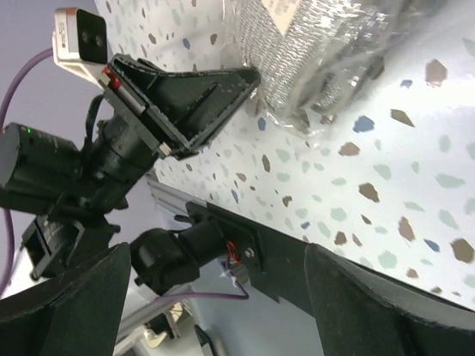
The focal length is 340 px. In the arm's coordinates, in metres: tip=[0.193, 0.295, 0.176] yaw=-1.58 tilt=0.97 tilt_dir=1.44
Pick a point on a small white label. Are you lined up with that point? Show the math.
Small white label: pixel (279, 13)
Where the gripper would land if lowered vertically: (429, 137)
Offset right in the image ≈ -0.103 m
Offset up in the image ≈ 0.057 m
Image right, in the arm's axes = (cos(yaw), sin(yaw)) = (cos(-1.58), sin(-1.58)) = (-0.009, -1.000)
Image up, in the arm's axes = (-sin(yaw), cos(yaw)) = (1.000, -0.009)
Move = offset right × image right + offset up × image up = -0.103 × (-0.009, -1.000) + 0.057 × (1.000, -0.009) = (0.058, 0.102) m
Goal = tip + move = (0.193, 0.295) + (0.058, 0.102) = (0.251, 0.397) m
Distance to move = √(0.058² + 0.102²) = 0.117 m
Lined up (within 0.02 m)? 0.117 ≥ 0.02, so no
